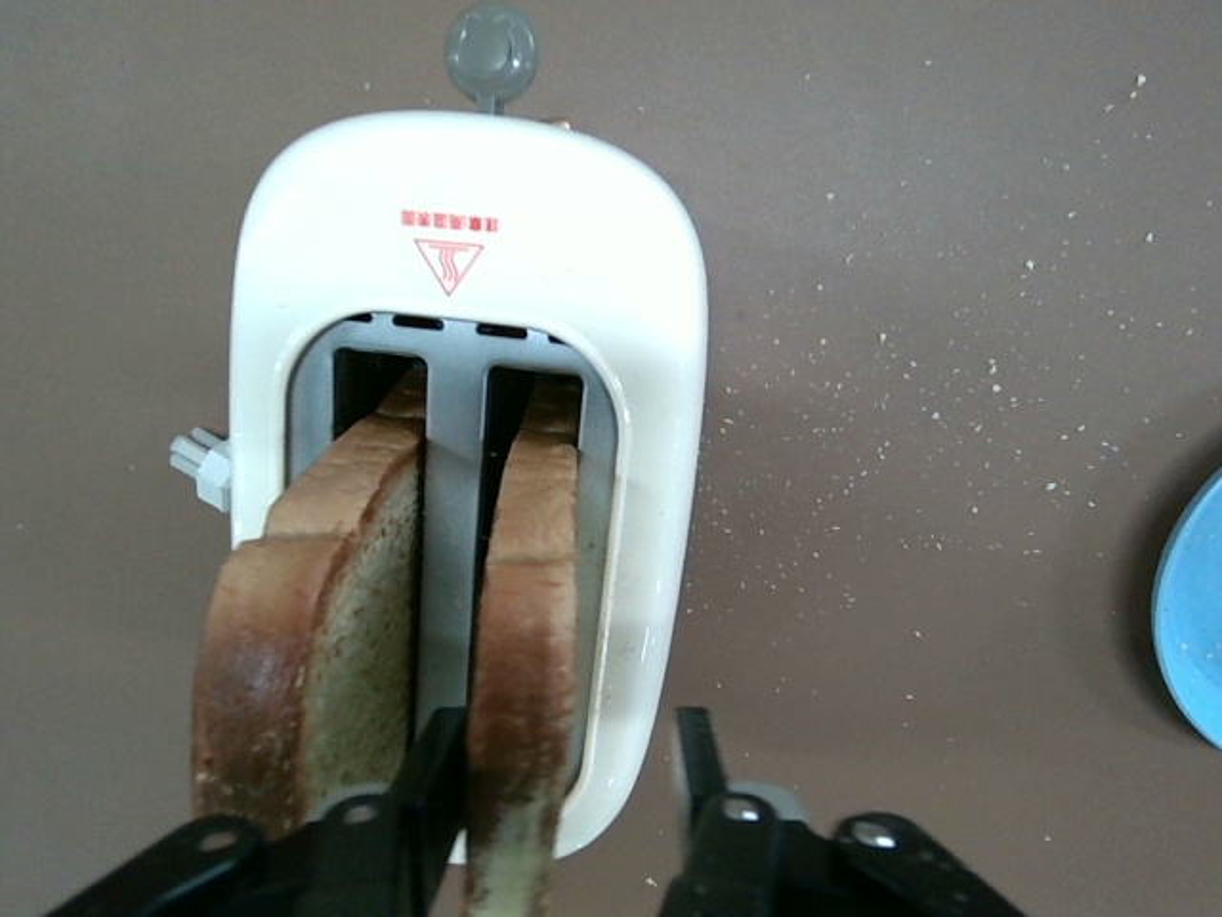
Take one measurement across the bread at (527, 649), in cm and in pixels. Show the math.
Actual span ≈ 1.7 cm
Endpoints: (477, 646), (574, 653)
Span in pixels = √((574 - 477)² + (653 - 646)²) = 97 px
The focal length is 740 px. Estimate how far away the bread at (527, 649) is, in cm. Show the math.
Distance = focal length × actual span / span in pixels = 740 × 1.7 / 97 = 13.0 cm
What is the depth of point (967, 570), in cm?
36.5
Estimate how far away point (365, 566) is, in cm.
16.6
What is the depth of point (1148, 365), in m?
0.336
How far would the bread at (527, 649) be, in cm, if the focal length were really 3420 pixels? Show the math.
Distance = focal length × actual span / span in pixels = 3420 × 1.7 / 97 = 59.9 cm
